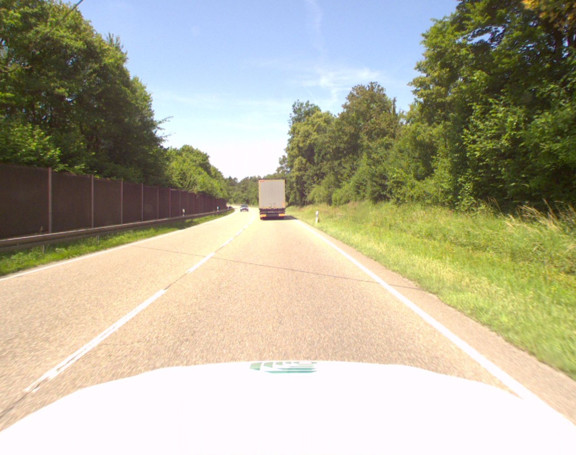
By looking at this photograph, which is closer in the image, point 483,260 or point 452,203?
point 483,260

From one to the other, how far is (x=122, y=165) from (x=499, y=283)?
28.9 metres

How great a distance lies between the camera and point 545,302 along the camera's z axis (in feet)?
19.5

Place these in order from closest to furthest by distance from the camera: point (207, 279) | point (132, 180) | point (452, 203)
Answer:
point (207, 279) → point (452, 203) → point (132, 180)

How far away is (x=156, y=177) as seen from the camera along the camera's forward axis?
33.9 metres

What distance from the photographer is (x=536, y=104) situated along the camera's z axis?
11.8m

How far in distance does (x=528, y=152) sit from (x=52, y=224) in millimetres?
17334

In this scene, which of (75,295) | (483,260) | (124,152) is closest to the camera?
(75,295)

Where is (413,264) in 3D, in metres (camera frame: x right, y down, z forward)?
(2.72, 0.77, 9.28)

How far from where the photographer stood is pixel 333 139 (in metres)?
47.6

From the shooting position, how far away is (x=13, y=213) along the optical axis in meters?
14.2

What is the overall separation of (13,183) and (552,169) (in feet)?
54.8

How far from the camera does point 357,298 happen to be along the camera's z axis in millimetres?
6950

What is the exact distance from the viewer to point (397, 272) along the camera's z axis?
30.5ft

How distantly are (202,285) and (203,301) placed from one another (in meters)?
1.50

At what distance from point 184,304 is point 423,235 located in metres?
12.7

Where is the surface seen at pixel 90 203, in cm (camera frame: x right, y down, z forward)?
(-970, -119, 2034)

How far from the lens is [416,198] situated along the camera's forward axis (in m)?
24.1

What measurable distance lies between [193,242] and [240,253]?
16.7 ft

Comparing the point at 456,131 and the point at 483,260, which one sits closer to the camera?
the point at 483,260

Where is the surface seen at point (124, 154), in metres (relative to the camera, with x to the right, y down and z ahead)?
(-12.53, -5.56, 31.58)

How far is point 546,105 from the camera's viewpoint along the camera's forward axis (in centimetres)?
1194

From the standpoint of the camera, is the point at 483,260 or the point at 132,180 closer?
the point at 483,260
